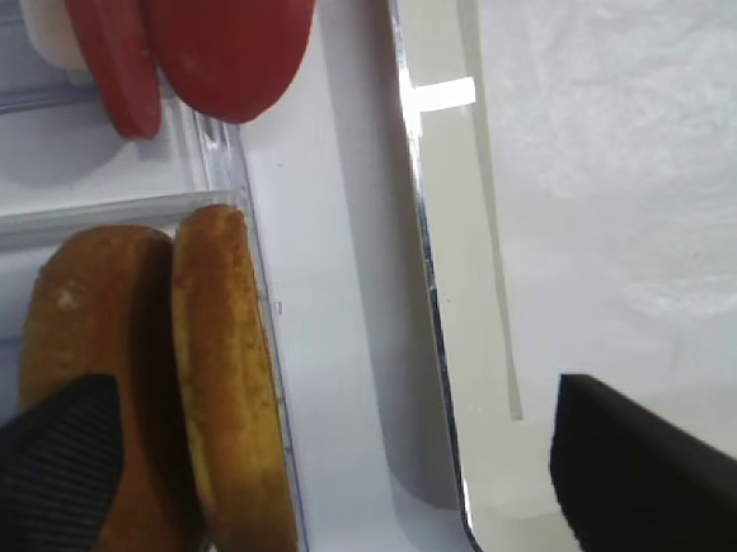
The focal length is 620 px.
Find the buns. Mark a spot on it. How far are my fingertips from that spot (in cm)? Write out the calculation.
Where the fingertips would meet: at (341, 418), depth ≈ 12.1 cm
Buns: at (226, 406), depth ≈ 11.9 cm
Forward = object depth − fingertip depth = 11.9 − 12.1 = -0.2 cm
Right of the fingertips ≈ -2.2 cm
Down from the fingertips ≈ -0.3 cm
Distance = √(forward² + right² + down²) = √((-0.2)² + (-2.2)² + (-0.3)²) = 2.2 cm
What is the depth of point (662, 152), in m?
0.24
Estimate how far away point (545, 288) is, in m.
0.24
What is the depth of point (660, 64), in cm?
23.2
